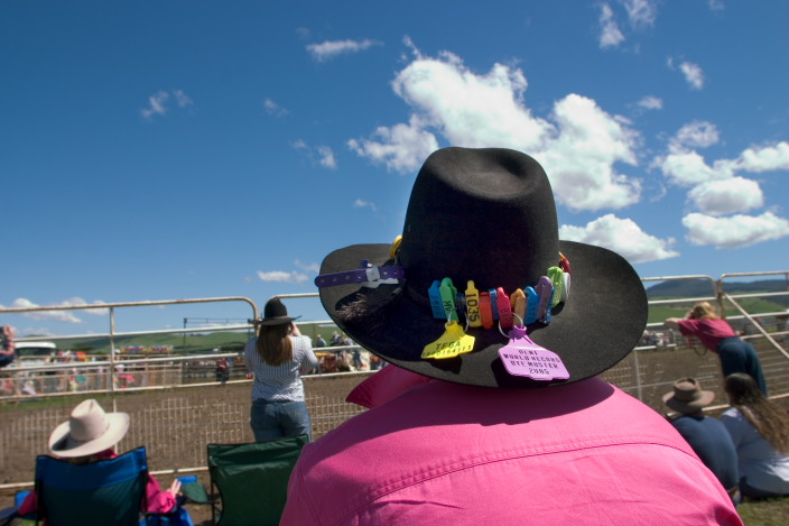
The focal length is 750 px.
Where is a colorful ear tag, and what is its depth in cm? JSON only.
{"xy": [530, 358], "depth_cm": 78.2}
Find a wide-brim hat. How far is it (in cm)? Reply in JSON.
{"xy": [493, 255], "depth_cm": 84.9}
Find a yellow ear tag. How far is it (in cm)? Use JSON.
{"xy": [449, 343], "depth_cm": 80.0}
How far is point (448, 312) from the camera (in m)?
0.834
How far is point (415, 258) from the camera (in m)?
0.890
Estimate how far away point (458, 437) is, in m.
0.709
